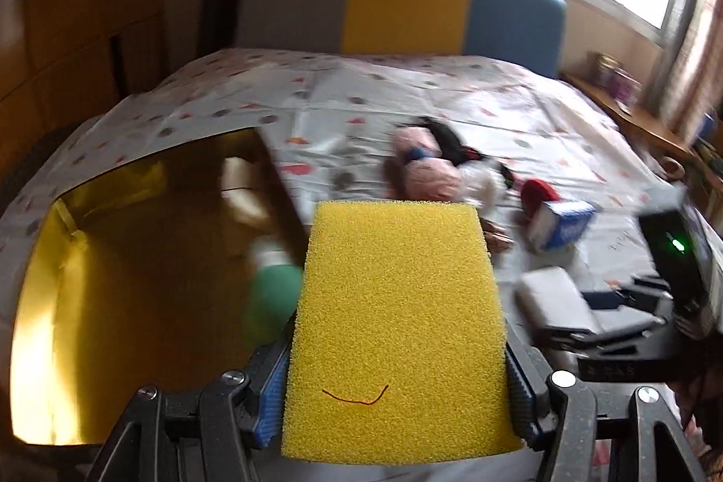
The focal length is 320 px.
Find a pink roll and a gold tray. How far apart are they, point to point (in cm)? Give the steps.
Pink roll: pixel (430, 179), depth ≈ 29.9 cm
Gold tray: pixel (137, 276), depth ≈ 20.9 cm
Gap in the image plane ≈ 27.9 cm
Depth gap = 29.9 − 20.9 = 9.0 cm
Distance = √(gap in the image plane² + depth gap²) = √(27.9² + 9.0²) = 29.3 cm
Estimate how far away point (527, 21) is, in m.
0.826
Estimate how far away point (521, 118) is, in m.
0.582
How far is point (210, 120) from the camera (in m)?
0.413
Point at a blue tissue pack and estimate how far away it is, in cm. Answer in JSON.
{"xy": [559, 223], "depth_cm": 28.3}
